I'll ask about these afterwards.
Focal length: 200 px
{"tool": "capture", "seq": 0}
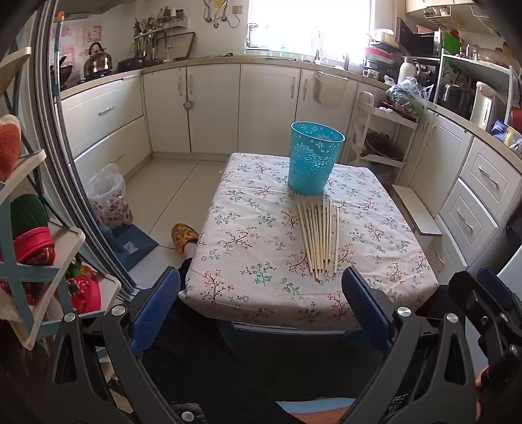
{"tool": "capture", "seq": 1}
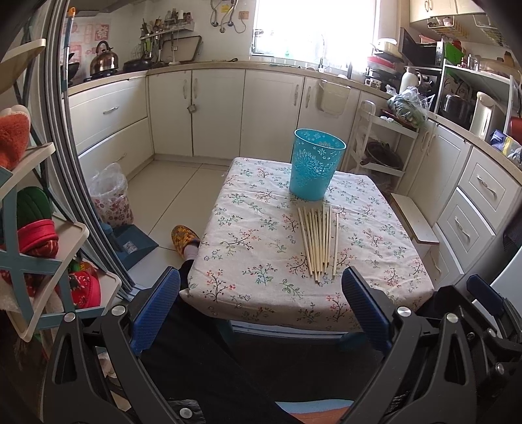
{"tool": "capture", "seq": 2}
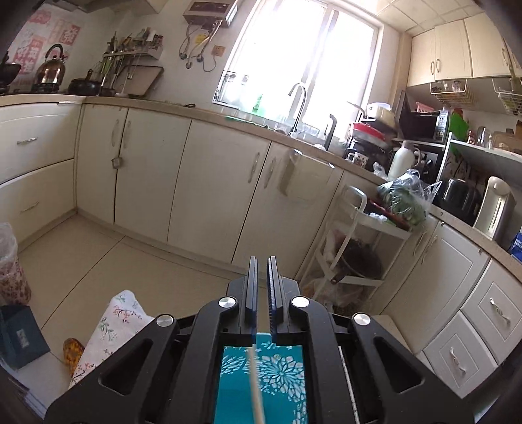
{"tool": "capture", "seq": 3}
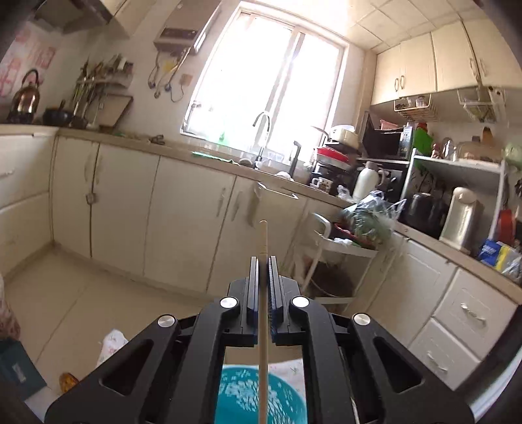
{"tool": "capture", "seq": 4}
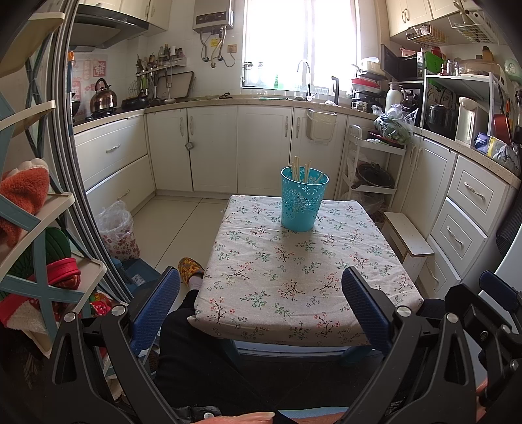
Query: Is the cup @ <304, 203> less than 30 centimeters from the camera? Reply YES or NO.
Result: NO
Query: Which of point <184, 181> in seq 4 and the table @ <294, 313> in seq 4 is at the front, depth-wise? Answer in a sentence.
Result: The table @ <294, 313> in seq 4 is in front.
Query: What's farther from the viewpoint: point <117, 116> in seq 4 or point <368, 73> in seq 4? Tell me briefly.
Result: Point <368, 73> in seq 4, I'd say.
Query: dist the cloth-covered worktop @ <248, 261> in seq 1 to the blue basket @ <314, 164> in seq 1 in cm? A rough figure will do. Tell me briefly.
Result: 26 centimeters or so.
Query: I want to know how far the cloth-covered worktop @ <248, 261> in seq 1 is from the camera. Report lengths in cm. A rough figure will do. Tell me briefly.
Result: Somewhere near 34 centimeters.
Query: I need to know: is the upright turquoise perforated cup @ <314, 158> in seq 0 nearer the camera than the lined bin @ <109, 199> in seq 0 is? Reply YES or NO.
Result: YES
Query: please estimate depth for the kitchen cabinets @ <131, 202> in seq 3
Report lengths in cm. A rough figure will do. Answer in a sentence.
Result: It's 82 centimeters away.
